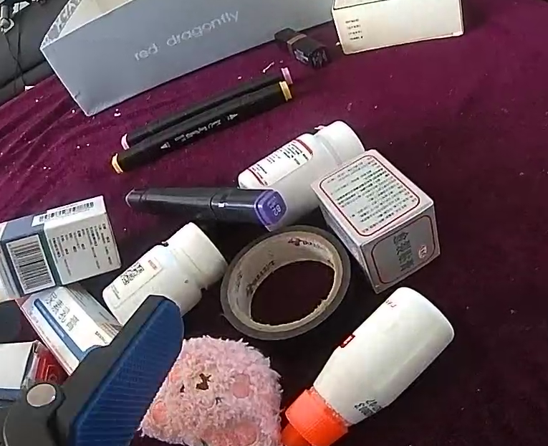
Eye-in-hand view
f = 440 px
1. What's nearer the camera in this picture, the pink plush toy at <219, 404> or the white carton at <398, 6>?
the pink plush toy
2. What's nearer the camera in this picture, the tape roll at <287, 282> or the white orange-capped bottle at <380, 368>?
the white orange-capped bottle
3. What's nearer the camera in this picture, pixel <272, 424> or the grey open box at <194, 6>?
pixel <272, 424>
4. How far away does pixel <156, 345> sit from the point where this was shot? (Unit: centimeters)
10.5 centimeters
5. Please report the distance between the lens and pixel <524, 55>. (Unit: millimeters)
251 millimeters
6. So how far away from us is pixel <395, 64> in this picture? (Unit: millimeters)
297 millimeters
